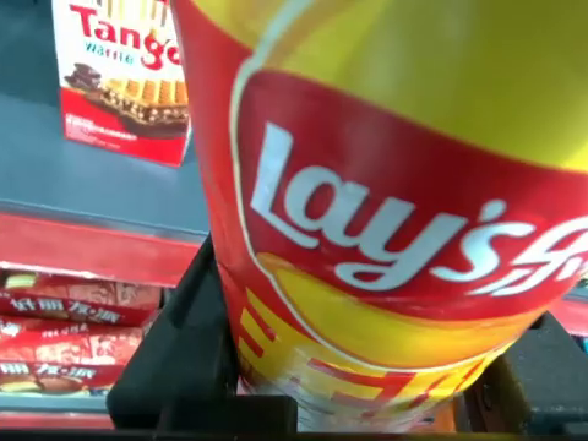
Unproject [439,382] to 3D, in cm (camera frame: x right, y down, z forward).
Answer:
(2.6, 3.0, 7.2)

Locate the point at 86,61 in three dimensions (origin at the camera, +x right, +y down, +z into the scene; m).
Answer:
(-0.146, -0.112, 0.290)

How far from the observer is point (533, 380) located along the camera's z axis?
0.241ft

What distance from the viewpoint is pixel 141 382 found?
74 mm

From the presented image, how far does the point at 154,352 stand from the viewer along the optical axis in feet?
0.261

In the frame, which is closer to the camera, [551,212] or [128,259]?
[551,212]

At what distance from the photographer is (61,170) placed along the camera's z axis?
313mm

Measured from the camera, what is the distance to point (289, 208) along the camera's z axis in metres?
0.050

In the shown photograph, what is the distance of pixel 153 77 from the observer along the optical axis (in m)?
0.301

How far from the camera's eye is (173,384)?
0.244 ft

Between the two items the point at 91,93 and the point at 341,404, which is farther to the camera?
the point at 91,93

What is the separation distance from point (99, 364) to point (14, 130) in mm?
312

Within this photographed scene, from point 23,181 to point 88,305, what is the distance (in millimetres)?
314

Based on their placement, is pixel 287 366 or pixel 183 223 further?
pixel 183 223

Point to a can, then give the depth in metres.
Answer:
(415,184), 0.042 metres

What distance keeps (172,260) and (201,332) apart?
241mm

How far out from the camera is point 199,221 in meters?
0.320

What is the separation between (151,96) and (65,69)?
0.190 ft
